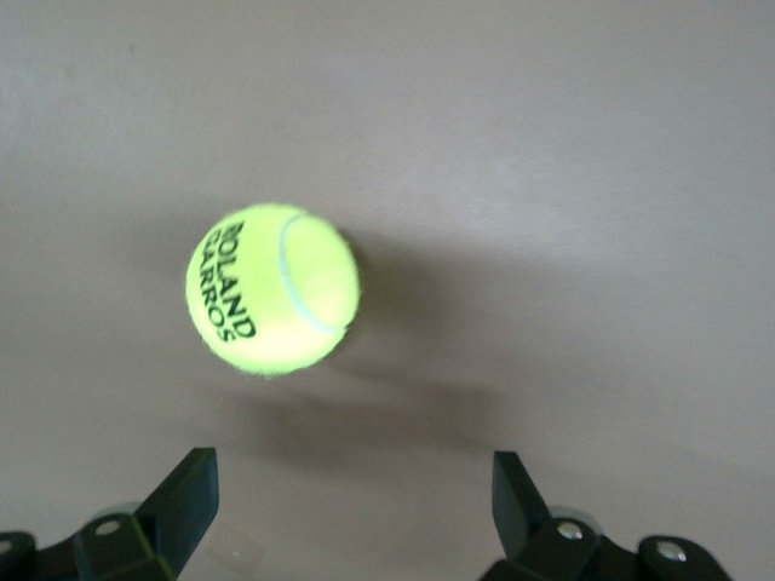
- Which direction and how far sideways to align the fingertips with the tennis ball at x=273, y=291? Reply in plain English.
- The left/right gap between the gripper fingers and the tennis ball at x=273, y=291 measures 0.029m to the left.
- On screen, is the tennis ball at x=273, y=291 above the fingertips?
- Yes.
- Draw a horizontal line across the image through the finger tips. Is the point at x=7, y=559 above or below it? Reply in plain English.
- The point at x=7, y=559 appears below the finger tips in the image.
